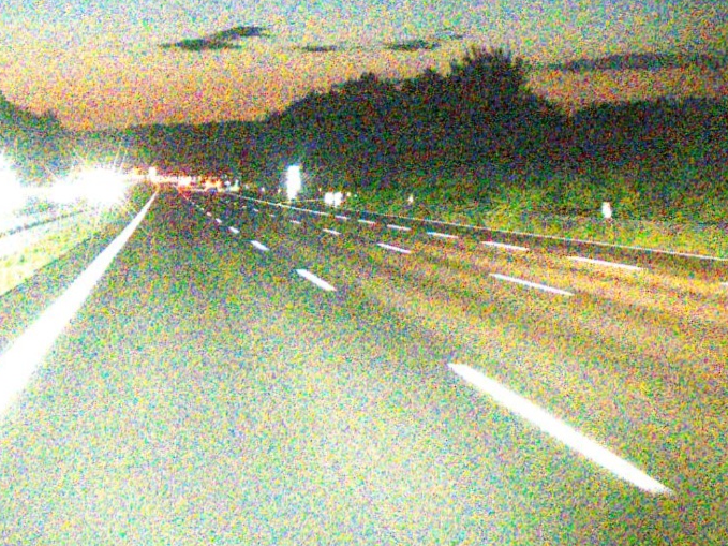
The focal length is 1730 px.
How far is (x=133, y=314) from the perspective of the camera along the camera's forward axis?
836 inches

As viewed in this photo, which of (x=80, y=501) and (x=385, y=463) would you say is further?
(x=385, y=463)

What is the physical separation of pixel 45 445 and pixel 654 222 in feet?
148

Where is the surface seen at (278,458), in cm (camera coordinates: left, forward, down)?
(50, 1003, 101)

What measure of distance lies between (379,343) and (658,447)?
7385mm

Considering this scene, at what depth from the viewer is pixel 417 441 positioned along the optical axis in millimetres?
10808

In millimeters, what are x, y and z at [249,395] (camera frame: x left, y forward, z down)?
(875, 13227, 886)

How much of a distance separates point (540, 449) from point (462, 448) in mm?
471

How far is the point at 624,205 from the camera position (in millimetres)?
66848

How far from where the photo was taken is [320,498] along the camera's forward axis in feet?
28.9

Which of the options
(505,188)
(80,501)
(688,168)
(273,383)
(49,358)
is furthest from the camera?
(505,188)

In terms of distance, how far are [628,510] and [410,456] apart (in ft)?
5.51

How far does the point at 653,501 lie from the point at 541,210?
62.3m

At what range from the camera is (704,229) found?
162 ft

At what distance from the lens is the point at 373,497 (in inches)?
353

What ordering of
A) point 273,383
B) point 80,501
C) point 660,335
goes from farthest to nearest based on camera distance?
point 660,335 → point 273,383 → point 80,501

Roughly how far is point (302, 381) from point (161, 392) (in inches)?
66.4

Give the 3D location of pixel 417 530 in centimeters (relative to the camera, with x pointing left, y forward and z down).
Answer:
(-24, 797, 111)

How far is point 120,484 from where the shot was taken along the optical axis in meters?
9.12

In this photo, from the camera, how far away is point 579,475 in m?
9.80

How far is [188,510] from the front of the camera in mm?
8409

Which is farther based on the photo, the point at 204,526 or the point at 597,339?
the point at 597,339
